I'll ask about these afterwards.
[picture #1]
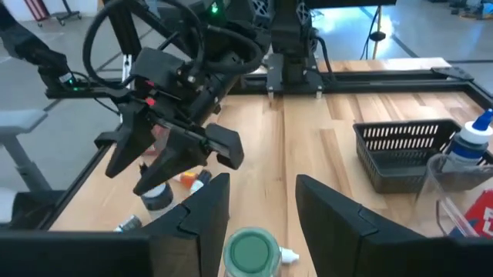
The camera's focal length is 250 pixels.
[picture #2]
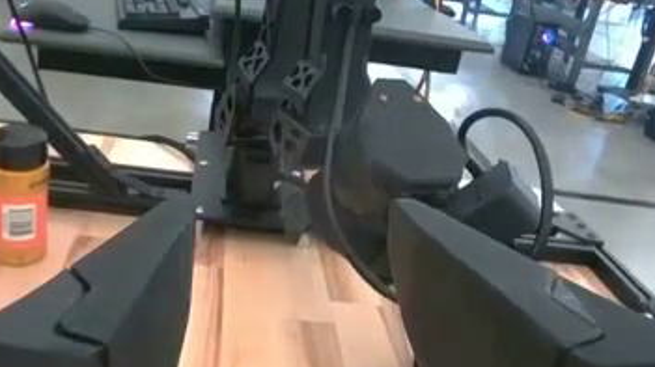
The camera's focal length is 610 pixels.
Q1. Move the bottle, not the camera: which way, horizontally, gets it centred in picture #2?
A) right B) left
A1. A

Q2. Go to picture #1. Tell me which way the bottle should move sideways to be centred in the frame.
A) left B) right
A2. A

